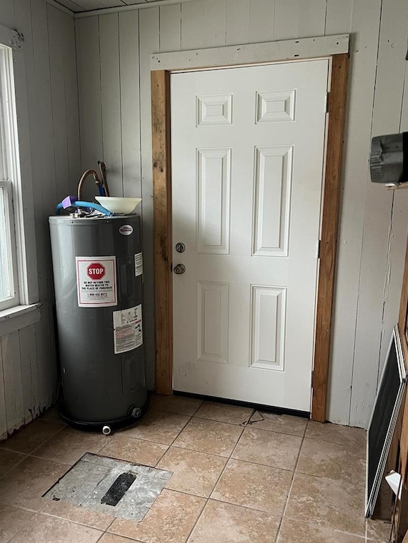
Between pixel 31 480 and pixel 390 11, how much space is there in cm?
285

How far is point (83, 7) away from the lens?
8.66 feet

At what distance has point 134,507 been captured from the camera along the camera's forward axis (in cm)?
193

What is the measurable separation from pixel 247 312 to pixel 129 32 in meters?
1.80

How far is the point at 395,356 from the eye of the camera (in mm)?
2140

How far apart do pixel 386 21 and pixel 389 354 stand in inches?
64.9

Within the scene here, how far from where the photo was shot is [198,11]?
8.20 feet

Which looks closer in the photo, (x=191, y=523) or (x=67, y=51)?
(x=191, y=523)

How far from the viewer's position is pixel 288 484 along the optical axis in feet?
6.87

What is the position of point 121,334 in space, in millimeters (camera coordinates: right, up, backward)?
(-460, -349, -2468)

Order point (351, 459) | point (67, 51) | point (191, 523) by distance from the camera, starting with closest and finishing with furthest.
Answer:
point (191, 523) → point (351, 459) → point (67, 51)

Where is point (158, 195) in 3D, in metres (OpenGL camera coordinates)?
(-0.28, 0.47, -2.73)

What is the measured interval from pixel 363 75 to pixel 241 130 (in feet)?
2.19

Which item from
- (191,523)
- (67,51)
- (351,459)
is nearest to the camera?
(191,523)

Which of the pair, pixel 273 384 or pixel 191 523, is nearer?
pixel 191 523

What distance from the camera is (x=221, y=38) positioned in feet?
8.16

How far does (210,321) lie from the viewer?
9.21 feet

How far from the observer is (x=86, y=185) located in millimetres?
2882

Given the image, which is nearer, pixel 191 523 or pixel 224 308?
pixel 191 523

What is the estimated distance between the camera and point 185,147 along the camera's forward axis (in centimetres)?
265

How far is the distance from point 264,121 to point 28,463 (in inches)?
86.2

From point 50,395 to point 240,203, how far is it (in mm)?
1679

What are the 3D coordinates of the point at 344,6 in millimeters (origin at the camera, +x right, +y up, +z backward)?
(701, 1324, -2262)
